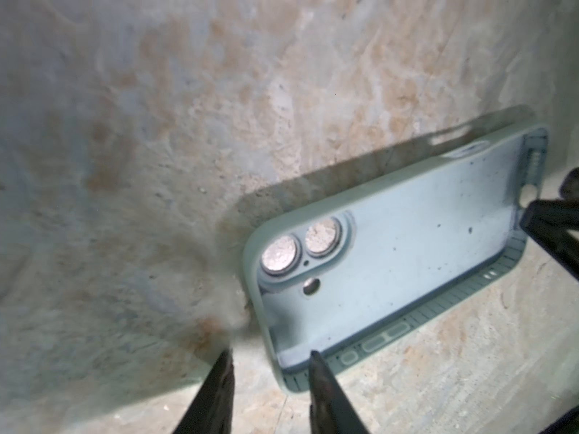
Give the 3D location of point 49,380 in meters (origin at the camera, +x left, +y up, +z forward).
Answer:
(0.073, -0.047, 0.066)

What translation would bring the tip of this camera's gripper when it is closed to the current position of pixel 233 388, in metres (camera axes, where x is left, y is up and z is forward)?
(0.013, -0.010, 0.001)

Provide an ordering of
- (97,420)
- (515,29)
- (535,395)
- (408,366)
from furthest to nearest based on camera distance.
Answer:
(535,395)
(408,366)
(515,29)
(97,420)

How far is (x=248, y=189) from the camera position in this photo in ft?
0.25

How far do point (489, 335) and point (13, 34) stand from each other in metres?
0.26

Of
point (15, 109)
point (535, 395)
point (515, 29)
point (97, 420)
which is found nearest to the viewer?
point (15, 109)

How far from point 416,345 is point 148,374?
13.9 centimetres

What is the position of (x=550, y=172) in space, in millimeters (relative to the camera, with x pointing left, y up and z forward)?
(-145, 23, 150)

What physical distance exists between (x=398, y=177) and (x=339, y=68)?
4.3cm

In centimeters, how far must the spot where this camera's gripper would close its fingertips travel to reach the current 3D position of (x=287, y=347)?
1.3

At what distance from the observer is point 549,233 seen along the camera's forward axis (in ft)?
0.40

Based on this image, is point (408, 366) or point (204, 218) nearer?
point (204, 218)

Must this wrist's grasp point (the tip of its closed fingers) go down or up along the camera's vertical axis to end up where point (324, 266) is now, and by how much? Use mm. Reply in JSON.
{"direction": "up", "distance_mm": 35}

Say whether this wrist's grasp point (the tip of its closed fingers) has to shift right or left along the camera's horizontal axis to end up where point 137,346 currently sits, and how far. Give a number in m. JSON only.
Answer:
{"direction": "left", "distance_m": 0.041}

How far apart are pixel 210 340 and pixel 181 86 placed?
79 mm

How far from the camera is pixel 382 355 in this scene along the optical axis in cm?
13.4

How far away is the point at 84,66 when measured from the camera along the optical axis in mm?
53

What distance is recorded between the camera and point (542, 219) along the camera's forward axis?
0.401 ft

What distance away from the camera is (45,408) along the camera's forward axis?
6.8 cm

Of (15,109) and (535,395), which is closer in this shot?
(15,109)

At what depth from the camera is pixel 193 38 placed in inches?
2.40

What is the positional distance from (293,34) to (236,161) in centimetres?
3.8

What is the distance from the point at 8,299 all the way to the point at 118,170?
0.04m

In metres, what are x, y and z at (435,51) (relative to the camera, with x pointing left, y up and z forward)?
(-0.052, 0.056, 0.094)

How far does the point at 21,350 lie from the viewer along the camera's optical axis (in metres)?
0.06

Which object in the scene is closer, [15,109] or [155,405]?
[15,109]

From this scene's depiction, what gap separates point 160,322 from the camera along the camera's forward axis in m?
0.08
